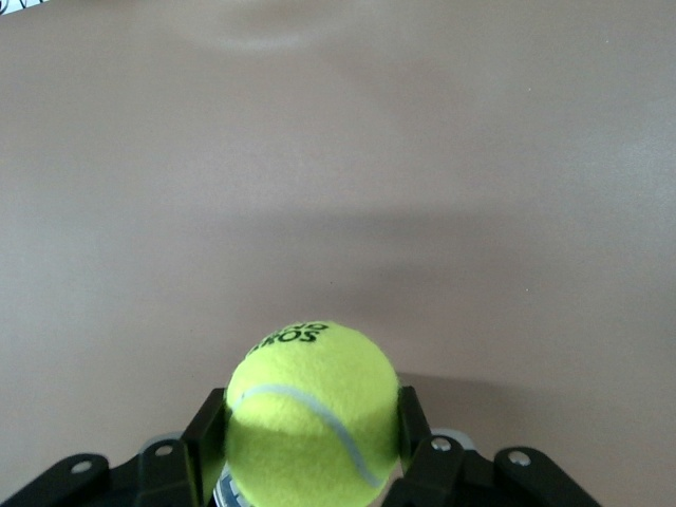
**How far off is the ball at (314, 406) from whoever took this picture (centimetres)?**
roughly 12.7 cm

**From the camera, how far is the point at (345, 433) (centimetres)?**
roughly 12.6 cm

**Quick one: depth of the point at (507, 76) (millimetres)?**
roughly 373 mm

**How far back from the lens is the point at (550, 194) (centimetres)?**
roughly 37.1 cm

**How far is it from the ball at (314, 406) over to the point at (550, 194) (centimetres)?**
roughly 33.2 cm

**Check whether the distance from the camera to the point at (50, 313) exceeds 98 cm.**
no

